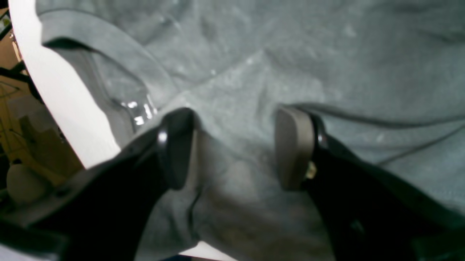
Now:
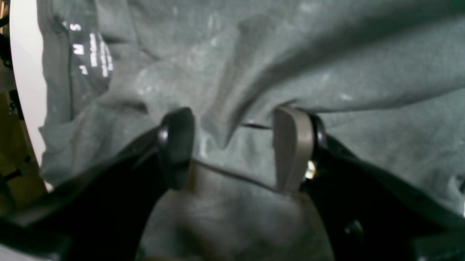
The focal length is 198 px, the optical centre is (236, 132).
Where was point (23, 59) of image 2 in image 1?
[91, 121]
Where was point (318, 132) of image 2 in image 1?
on the gripper
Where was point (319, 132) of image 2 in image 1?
on the gripper
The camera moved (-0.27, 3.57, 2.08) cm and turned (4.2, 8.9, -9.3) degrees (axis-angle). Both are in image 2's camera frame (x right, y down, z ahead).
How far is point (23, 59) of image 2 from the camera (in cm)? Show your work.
Same point in image 1: (91, 121)
Lens distortion: too large to triangulate
Depth by eye ≈ 15.6 cm
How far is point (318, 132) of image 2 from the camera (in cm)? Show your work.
Same point in image 1: it moves with the camera, so can't triangulate
Depth by eye ≈ 7.9 cm
